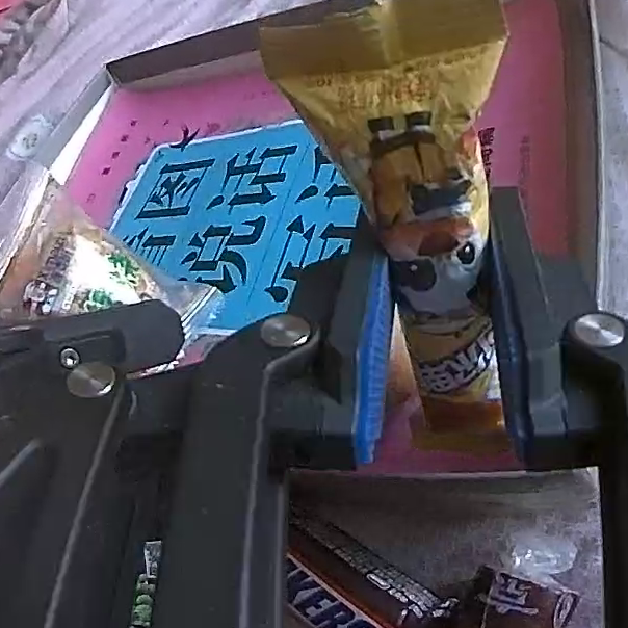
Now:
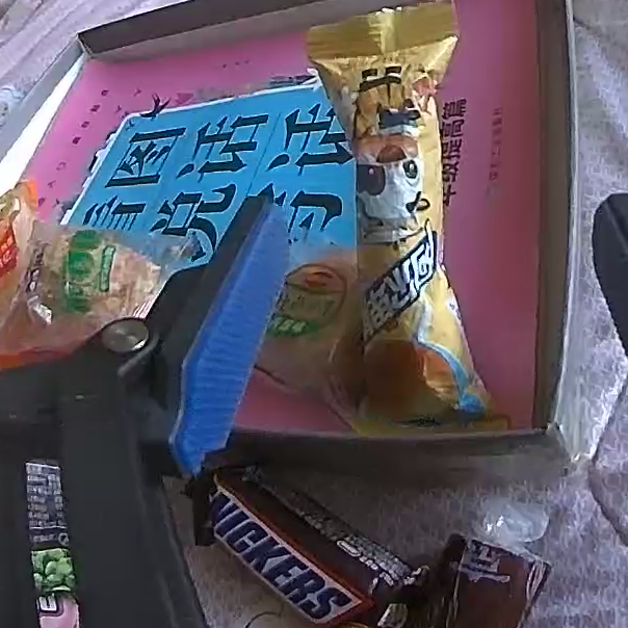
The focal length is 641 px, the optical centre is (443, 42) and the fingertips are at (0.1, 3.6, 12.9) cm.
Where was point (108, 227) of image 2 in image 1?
[139, 259]
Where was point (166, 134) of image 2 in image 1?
[196, 165]
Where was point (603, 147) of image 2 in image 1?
out of view
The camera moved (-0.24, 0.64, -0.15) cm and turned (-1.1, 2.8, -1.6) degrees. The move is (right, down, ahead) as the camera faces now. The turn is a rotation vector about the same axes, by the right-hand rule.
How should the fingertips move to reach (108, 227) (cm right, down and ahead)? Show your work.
Match in image 1: (139, 259)
Lens distortion: too large to triangulate
Depth ≈ 24.8 cm
Right of the camera ≈ -14.9 cm
Down from the camera ≈ 8.2 cm
From the fingertips = (right, down, depth) - fingertips = (-14.9, 8.2, 24.8) - (0.1, 3.6, 12.9) = (-15.0, 4.6, 11.9) cm
Would the fingertips close on that exact spot? no
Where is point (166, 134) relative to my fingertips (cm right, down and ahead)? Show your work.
Match in image 1: (196, 165)
Lens distortion: too large to triangulate
Depth ≈ 29.4 cm
Right of the camera ≈ -13.7 cm
Down from the camera ≈ 4.6 cm
From the fingertips = (right, down, depth) - fingertips = (-13.7, 4.6, 29.4) - (0.1, 3.6, 12.9) = (-13.8, 1.0, 16.5) cm
Would the fingertips close on that exact spot? no
